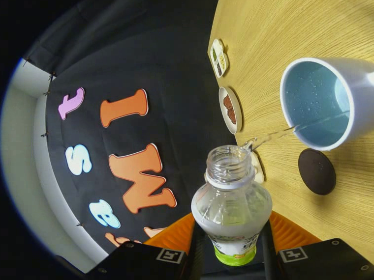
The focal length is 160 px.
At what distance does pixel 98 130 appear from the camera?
2.805 ft

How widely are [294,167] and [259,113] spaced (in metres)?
0.197

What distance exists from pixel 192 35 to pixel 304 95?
3.284ft

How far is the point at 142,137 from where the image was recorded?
815 mm

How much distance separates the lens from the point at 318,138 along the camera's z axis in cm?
12.1

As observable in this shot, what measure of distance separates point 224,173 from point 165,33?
1.156m

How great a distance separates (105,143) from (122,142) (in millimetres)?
123

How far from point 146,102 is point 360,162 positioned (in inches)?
34.79

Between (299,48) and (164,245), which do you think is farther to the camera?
(299,48)

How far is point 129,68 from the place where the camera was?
2.845 ft

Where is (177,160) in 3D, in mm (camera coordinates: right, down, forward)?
(-50, 112, 785)

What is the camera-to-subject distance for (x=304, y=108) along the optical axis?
140 mm

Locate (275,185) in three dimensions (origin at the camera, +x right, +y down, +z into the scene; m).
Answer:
(0.276, 0.171, 0.443)

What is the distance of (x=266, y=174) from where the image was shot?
0.481 m

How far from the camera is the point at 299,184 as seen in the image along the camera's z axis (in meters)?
0.313

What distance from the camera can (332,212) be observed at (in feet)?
0.646

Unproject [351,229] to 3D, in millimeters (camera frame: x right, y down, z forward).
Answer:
(299, 213, 135)

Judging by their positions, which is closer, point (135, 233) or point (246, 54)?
point (246, 54)

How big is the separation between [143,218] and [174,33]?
1.293 meters

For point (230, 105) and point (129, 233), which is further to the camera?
point (129, 233)

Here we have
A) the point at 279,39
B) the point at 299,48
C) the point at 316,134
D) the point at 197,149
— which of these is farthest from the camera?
the point at 197,149

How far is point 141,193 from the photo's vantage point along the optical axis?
79.3 centimetres

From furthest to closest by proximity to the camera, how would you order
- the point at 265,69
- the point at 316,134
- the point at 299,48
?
the point at 265,69 → the point at 299,48 → the point at 316,134
